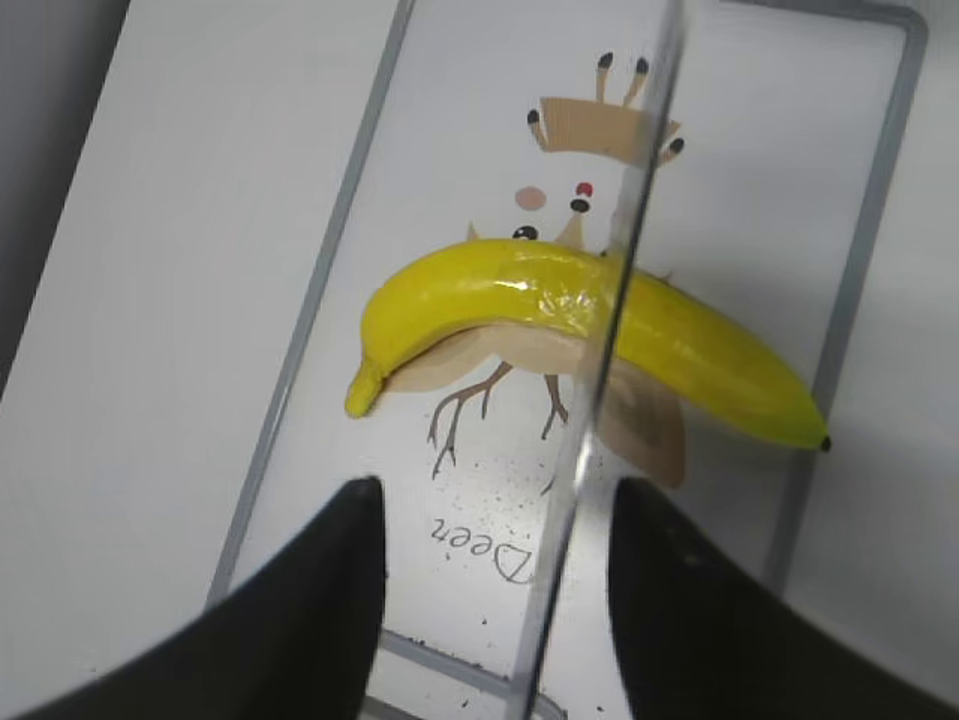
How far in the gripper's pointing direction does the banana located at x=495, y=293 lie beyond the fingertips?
Around 0.162m to go.
